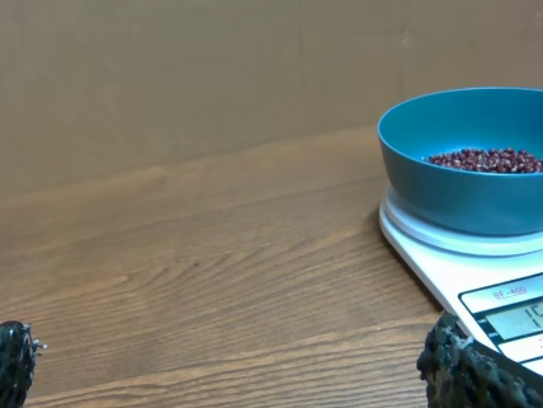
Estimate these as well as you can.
You're trying to reach the white scale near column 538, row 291. Move left or right?
=> right
Compute the distance along the gripper's forward axis from the finger tips to the white scale. (in meters) Roughly is fine.
=> 0.15 meters
